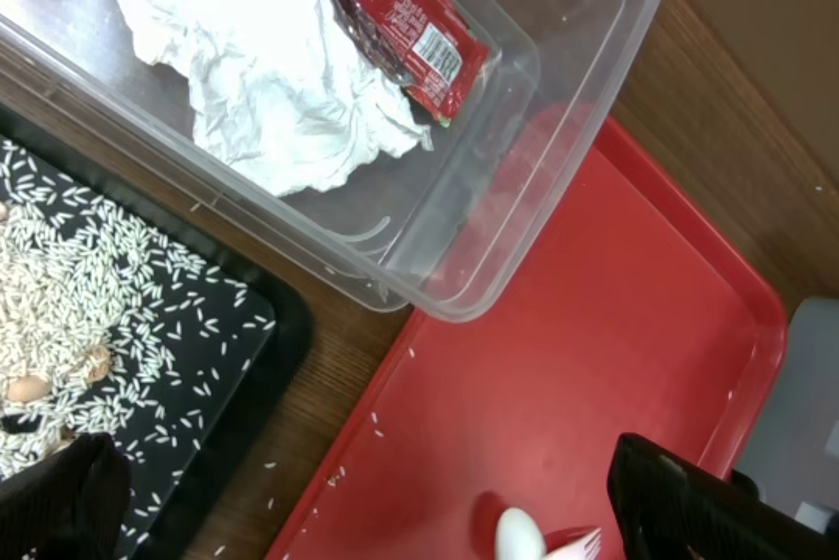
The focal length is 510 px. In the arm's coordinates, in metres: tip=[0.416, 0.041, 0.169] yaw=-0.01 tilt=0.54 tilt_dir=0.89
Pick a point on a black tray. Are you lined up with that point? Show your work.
Black tray: at (255, 364)
Where the gripper would land: (247, 331)
Offset right in the picture: about 0.004 m
Offset up in the picture: about -0.018 m
Picture right, in the arm's axes = (cos(yaw), sin(yaw)) = (cos(-0.01), sin(-0.01)) = (1.000, -0.010)
Picture up, in the arm's axes = (-sin(yaw), cos(yaw)) = (0.010, 1.000)
Move = offset right * picture right + offset up * picture up = 0.004 * (1.000, -0.010) + (-0.018) * (0.010, 1.000) = (0.004, -0.018) m
Target = tip + move = (0.416, 0.041) + (0.004, -0.018) = (0.420, 0.023) m
Distance to move = sqrt(0.004^2 + (-0.018)^2) = 0.018 m
Lined up (within 0.02 m)? 0.018 < 0.02, so yes
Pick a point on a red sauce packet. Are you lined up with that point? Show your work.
Red sauce packet: at (442, 53)
Where the gripper would land: (247, 331)
Offset right in the picture: about 0.100 m
Offset up in the picture: about 0.150 m
Picture right, in the arm's axes = (cos(yaw), sin(yaw)) = (cos(-0.01), sin(-0.01)) = (1.000, -0.010)
Picture up, in the arm's axes = (-sin(yaw), cos(yaw)) = (0.010, 1.000)
Move = offset right * picture right + offset up * picture up = 0.100 * (1.000, -0.010) + 0.150 * (0.010, 1.000) = (0.102, 0.149) m
Target = tip + move = (0.416, 0.041) + (0.102, 0.149) = (0.518, 0.190) m
Distance to move = sqrt(0.102^2 + 0.149^2) = 0.181 m
Lined up (within 0.02 m)? 0.181 >= 0.02, so no
